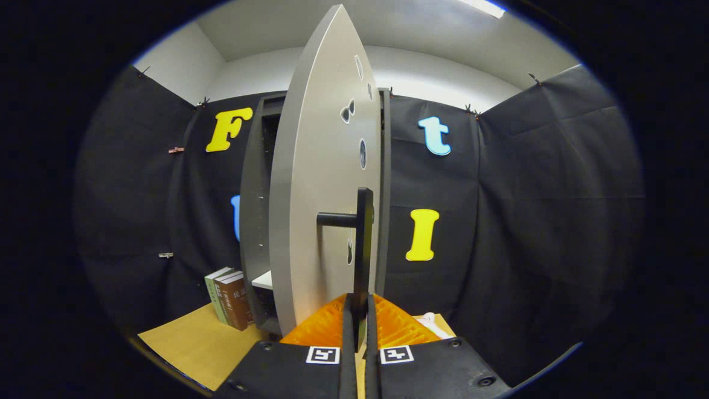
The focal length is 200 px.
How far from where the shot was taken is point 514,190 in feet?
2.314

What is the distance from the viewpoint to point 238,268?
765 millimetres

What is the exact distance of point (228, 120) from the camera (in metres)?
0.808

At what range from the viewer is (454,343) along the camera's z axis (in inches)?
2.17

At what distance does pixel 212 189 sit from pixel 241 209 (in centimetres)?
56.0

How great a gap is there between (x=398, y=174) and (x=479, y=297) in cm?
87.4

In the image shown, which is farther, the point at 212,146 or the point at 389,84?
the point at 389,84

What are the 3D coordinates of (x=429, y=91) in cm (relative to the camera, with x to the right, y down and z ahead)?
(45.1, -77.6, 98.8)

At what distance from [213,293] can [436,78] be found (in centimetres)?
174.1

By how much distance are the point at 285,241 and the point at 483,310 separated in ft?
3.716

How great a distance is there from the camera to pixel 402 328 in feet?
0.274

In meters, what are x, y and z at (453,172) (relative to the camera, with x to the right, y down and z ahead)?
(0.523, -0.172, 0.948)

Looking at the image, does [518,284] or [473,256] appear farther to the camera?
[473,256]

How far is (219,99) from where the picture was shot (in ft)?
2.751

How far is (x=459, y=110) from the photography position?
985mm

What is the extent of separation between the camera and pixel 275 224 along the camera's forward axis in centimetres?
10.5

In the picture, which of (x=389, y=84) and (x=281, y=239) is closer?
(x=281, y=239)
